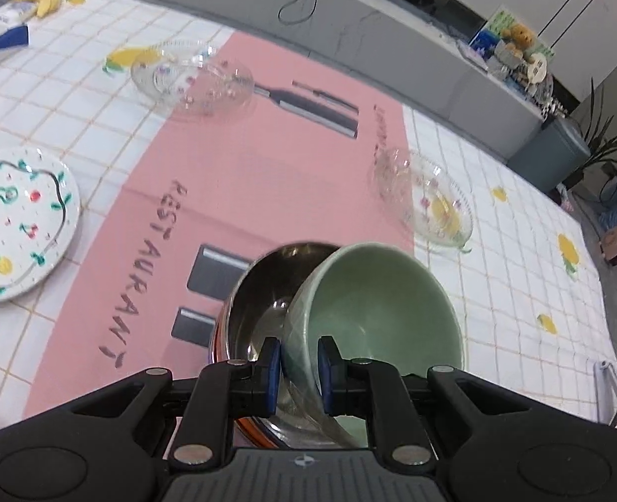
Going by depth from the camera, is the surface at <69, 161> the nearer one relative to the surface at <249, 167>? yep
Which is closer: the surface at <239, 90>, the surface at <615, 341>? the surface at <239, 90>
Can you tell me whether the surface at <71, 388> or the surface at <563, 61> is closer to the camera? the surface at <71, 388>
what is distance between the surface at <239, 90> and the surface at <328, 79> about 16.3 centimetres
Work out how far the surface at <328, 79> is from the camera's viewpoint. about 51.2 centimetres
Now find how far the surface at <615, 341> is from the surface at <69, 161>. about 213.5 centimetres
